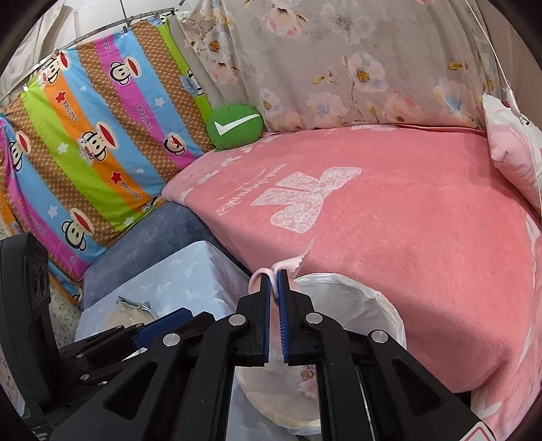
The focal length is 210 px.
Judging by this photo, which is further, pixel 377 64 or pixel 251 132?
pixel 251 132

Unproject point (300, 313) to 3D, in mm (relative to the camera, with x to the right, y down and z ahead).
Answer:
(12, 37, 86)

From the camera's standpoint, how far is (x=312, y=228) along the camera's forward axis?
1.352ft

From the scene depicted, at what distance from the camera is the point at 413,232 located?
0.305 metres

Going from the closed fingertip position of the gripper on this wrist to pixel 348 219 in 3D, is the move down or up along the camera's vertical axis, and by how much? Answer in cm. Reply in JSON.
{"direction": "up", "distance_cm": 5.4}

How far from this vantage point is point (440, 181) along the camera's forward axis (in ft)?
1.165

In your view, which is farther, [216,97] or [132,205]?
[216,97]

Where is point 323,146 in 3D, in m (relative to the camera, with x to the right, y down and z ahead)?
(0.188, -0.303, 0.721)

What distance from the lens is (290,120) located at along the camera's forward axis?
103.6 cm

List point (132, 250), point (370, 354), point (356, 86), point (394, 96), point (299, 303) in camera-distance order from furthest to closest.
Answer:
point (132, 250), point (356, 86), point (394, 96), point (299, 303), point (370, 354)

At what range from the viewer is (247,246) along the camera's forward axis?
547mm

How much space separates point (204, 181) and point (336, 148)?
1.878ft

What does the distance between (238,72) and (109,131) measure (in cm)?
77.5

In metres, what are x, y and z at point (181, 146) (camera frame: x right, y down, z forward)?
(-0.530, -0.477, 1.069)

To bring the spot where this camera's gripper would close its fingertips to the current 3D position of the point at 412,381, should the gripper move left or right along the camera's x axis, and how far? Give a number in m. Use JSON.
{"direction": "right", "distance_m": 0.046}

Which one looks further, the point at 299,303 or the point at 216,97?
the point at 216,97

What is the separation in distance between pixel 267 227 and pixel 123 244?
2.862ft

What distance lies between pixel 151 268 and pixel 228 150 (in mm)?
864

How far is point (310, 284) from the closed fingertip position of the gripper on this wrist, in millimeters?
244

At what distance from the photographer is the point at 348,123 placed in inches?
32.48

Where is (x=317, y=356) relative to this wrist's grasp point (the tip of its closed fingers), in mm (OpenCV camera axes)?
(16, 11, -63)

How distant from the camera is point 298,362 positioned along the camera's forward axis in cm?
6.6

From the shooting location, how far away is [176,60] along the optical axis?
864mm

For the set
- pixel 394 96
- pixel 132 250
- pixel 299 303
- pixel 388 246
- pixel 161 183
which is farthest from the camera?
pixel 161 183

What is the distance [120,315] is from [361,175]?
676mm

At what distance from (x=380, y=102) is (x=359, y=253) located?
0.680m

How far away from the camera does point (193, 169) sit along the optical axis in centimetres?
110.9
